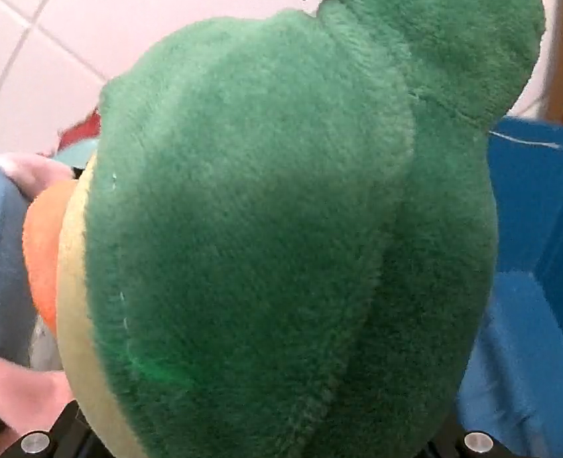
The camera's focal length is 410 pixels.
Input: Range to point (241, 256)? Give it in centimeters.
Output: 5.4
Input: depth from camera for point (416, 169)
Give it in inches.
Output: 2.2
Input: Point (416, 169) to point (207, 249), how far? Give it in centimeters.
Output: 3.1
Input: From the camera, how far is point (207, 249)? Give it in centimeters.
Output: 5.4
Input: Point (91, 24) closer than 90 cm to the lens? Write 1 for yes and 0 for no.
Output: 1
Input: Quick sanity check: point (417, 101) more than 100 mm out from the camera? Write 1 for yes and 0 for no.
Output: 0
